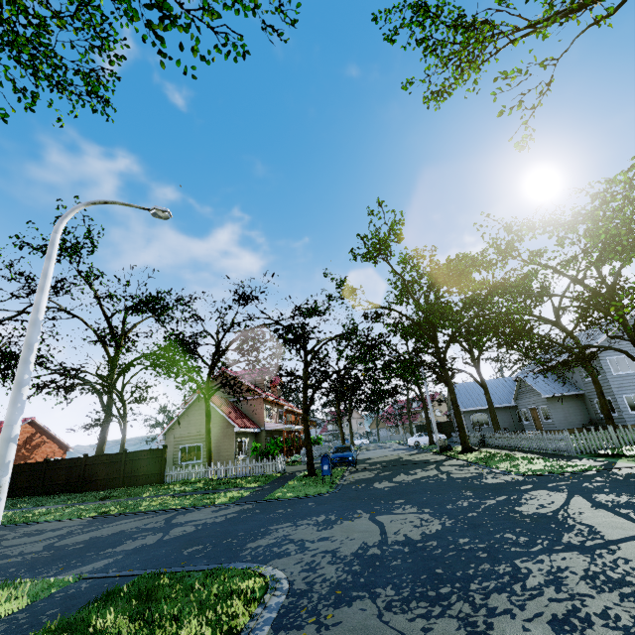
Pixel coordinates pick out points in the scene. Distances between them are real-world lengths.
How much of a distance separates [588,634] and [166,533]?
9.58 meters

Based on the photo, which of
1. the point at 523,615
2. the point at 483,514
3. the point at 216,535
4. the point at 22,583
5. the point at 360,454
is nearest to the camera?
the point at 523,615

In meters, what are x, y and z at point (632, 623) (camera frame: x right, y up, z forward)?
(3.15, -3.06, 3.17)

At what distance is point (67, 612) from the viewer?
4691 millimetres

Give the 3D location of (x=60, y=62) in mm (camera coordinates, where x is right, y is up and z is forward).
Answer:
(-13279, 13177, 16375)

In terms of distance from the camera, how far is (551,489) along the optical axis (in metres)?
9.16

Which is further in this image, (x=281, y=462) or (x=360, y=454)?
(x=360, y=454)

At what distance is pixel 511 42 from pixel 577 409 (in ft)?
98.0

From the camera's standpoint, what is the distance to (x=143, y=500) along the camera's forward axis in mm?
15461

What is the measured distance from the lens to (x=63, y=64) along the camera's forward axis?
1634 centimetres

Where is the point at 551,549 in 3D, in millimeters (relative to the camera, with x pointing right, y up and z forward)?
(3769, -3737, 5121)

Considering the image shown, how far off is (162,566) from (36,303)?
20.0 ft

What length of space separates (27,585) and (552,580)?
331 inches

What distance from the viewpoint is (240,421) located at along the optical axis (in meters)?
26.9

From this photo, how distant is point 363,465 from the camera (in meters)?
22.3

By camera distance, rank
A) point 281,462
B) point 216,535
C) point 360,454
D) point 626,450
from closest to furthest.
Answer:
point 216,535 < point 626,450 < point 281,462 < point 360,454

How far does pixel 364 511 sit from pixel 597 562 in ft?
18.3

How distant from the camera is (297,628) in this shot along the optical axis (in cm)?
371

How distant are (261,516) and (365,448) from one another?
41.4 metres

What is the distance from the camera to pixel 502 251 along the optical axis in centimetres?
1423

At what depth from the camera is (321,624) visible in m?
3.74

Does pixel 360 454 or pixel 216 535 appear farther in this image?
pixel 360 454

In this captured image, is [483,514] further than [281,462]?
No
